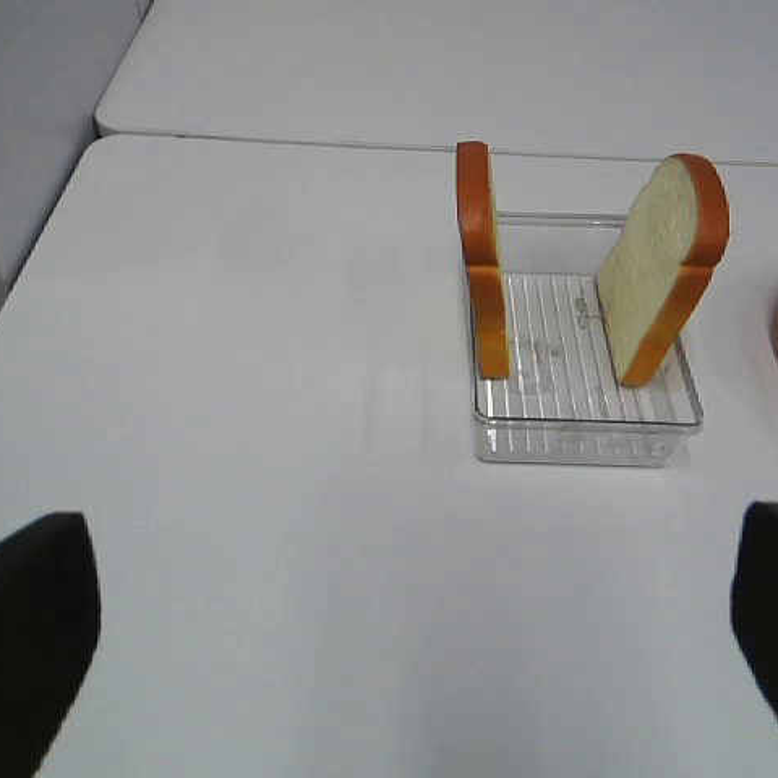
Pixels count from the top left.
How much do the fingers need to go left or right to get in line with the bread slice at (x=654, y=276)? Roughly 6.0 in to the right for the bread slice at (x=654, y=276).
How far ahead of the fingertips, along the gripper's axis, is the bread slice at (x=654, y=276)? Estimated 14.9 in.
